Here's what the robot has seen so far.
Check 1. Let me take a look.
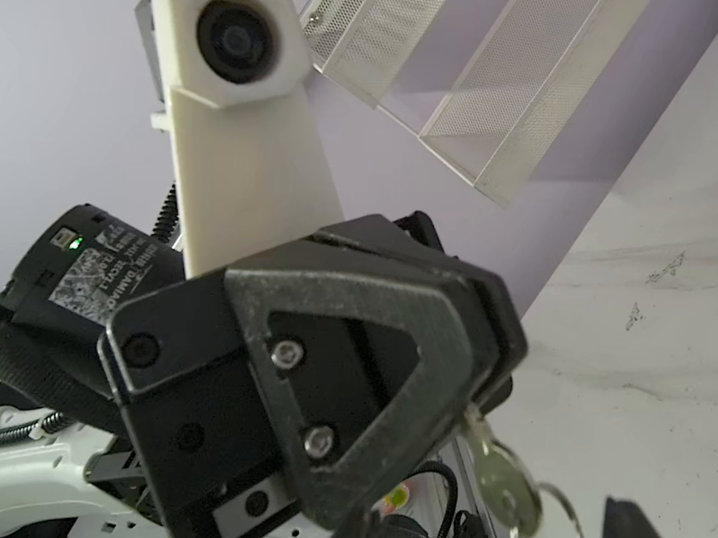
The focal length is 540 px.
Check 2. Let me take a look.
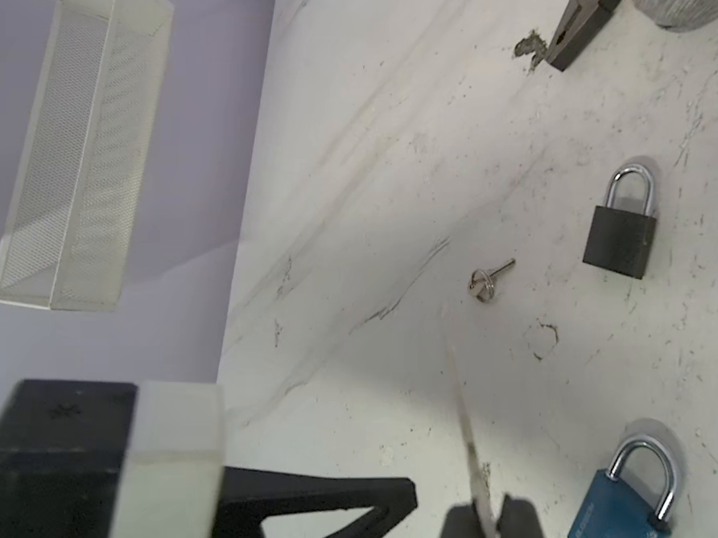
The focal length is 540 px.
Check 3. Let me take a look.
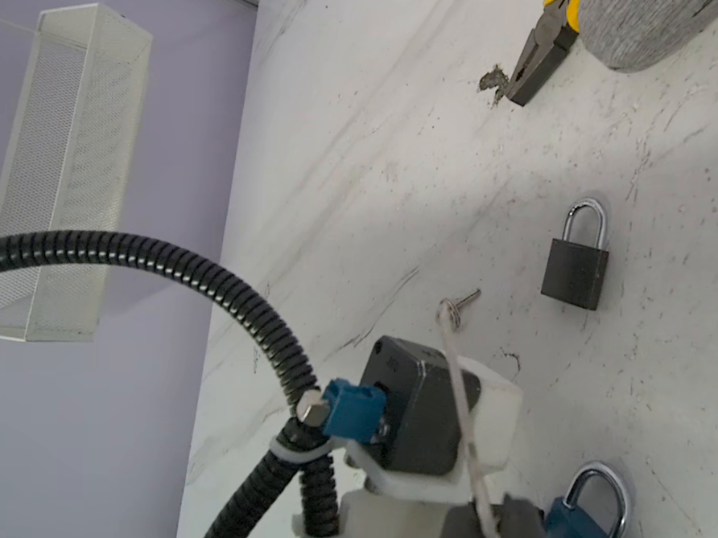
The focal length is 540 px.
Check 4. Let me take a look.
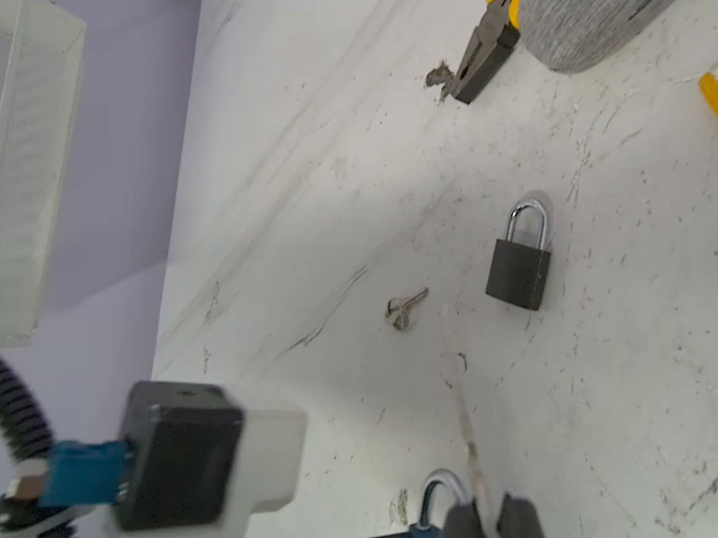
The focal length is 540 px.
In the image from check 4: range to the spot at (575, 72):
236 mm
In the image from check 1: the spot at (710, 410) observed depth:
365 mm
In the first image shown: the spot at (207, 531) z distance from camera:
153 mm
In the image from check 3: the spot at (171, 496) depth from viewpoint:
802 mm
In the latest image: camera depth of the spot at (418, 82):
361 mm
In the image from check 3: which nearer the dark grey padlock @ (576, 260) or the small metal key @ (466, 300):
the dark grey padlock
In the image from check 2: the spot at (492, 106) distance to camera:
344 mm
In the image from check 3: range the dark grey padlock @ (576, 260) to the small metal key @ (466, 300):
94 mm
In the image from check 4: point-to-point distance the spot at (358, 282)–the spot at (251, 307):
173 mm
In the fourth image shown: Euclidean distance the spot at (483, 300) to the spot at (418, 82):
155 mm
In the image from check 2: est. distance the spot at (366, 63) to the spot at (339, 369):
265 mm
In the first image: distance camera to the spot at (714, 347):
385 mm
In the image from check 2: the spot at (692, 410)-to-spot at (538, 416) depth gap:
75 mm
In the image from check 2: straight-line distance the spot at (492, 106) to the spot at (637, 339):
177 mm
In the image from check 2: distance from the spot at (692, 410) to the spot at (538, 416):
88 mm
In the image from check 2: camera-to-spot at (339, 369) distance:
481 mm
